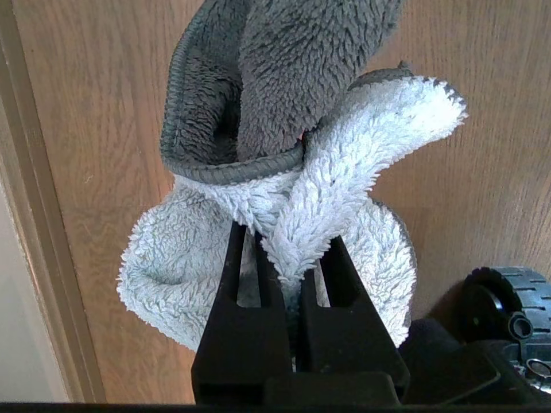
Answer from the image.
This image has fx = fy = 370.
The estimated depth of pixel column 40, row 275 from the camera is 46.1 cm.
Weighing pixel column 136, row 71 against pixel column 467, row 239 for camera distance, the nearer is pixel column 136, row 71.
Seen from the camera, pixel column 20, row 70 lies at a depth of 40.4 cm.
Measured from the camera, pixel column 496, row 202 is 51.5 cm away.
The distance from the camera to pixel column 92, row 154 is 46.0 cm.
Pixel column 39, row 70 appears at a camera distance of 41.5 cm.
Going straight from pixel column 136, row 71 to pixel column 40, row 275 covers 28.9 cm.
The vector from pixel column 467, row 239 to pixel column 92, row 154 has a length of 51.7 cm.
